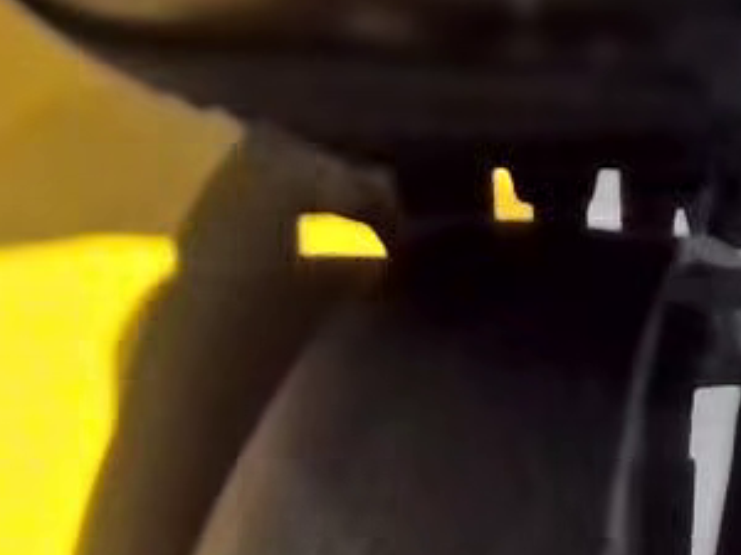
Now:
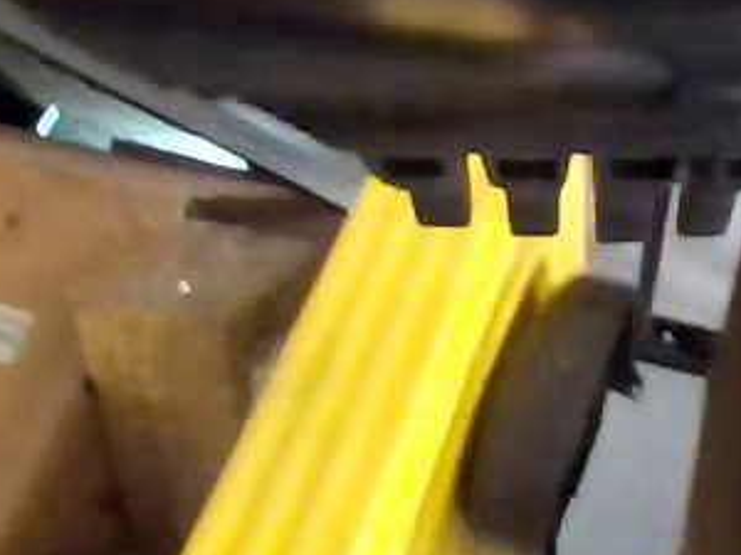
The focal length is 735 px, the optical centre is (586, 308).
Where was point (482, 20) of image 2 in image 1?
moved
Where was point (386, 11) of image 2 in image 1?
moved
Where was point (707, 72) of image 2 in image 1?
on the gripper
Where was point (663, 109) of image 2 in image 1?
on the gripper
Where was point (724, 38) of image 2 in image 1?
on the gripper
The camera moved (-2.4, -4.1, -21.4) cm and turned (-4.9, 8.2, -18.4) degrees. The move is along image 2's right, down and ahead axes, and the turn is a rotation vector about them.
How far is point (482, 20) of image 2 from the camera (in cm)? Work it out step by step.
Same point in image 1: it moved, so can't triangulate
Depth by eye ≈ 4.8 cm
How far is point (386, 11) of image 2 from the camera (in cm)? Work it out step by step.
Same point in image 1: it moved, so can't triangulate
Depth by eye ≈ 4.8 cm
